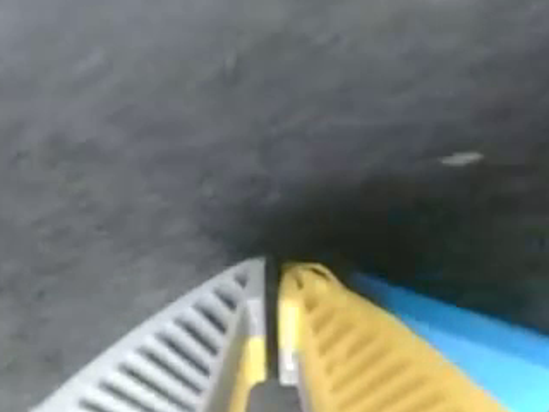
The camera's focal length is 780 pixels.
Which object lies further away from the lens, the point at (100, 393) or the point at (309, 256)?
I think the point at (309, 256).

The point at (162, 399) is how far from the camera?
The point at (162, 399) sits about 3.8 inches away.

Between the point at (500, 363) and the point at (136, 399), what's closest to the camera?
That's the point at (136, 399).

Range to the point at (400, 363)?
That's 4.1 inches.

